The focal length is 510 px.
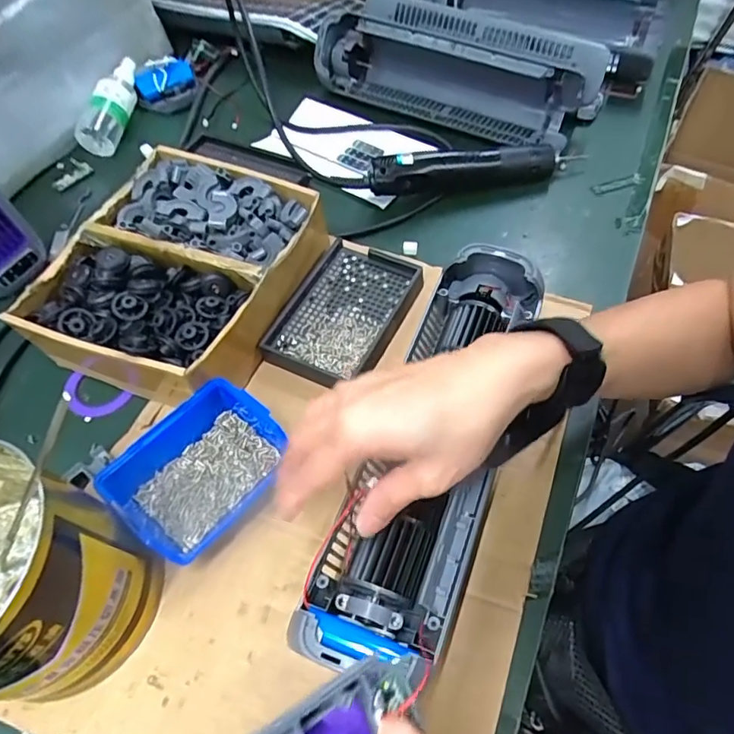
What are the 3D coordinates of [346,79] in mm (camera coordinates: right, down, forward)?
(-19, -343, 640)

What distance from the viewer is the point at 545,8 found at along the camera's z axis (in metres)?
0.682

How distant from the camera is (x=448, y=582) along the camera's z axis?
11.32 inches

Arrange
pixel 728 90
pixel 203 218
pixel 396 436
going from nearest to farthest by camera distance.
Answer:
1. pixel 396 436
2. pixel 203 218
3. pixel 728 90

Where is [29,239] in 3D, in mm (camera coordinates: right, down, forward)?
(-307, -115, 515)

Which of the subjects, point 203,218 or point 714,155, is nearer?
point 203,218

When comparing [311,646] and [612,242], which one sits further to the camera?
[612,242]

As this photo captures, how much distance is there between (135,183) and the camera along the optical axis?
0.479 metres

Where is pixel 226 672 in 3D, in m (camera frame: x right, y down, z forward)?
(-0.087, 0.193, 0.321)

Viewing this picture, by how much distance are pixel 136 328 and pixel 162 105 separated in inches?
15.41

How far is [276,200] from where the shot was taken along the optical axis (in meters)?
0.463

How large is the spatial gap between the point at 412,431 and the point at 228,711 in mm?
217

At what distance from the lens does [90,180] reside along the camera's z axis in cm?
60.9

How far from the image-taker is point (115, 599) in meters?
0.307

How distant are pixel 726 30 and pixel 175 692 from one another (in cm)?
170.6

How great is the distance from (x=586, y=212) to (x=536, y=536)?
13.85 inches

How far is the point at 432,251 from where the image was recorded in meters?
0.502

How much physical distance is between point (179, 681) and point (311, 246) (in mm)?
377

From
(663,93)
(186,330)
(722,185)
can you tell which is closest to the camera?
(186,330)

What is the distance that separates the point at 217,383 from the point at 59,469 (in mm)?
141

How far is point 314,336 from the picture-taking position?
17.27 inches

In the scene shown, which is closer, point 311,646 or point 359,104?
point 311,646

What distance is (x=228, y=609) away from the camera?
34.1cm
